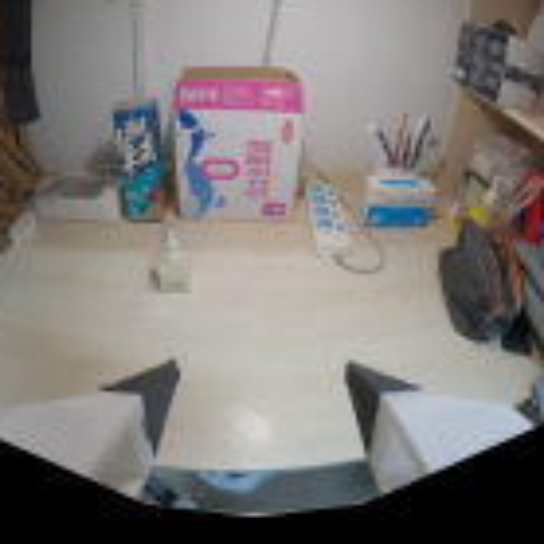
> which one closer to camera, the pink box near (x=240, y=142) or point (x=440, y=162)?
the pink box near (x=240, y=142)
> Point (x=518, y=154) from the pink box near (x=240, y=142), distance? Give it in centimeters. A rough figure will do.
61 cm
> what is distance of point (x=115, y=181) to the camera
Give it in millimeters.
642 mm
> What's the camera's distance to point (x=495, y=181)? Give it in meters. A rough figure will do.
0.57 m
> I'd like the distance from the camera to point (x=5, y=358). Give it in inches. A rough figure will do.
15 in
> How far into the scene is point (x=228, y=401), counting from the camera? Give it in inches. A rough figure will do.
16 in
